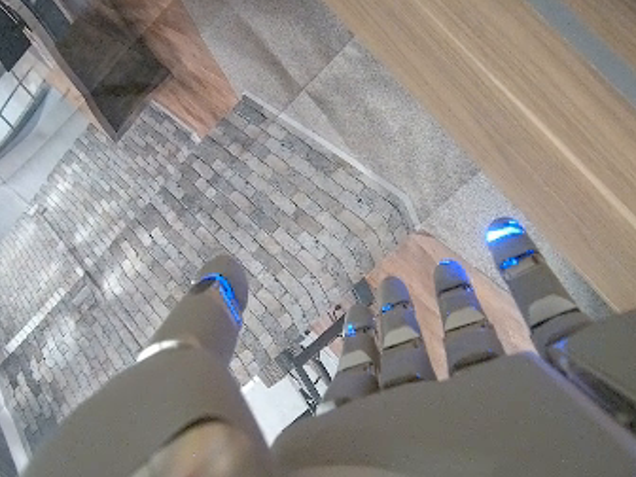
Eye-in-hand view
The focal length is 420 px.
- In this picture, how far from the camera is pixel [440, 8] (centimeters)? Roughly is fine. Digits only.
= 33
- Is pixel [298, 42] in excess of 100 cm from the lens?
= no
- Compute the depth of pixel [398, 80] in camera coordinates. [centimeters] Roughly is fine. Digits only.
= 52
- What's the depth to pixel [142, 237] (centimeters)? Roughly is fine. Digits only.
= 60
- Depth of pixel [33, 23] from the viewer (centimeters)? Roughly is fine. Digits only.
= 63
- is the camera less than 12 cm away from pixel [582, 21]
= no
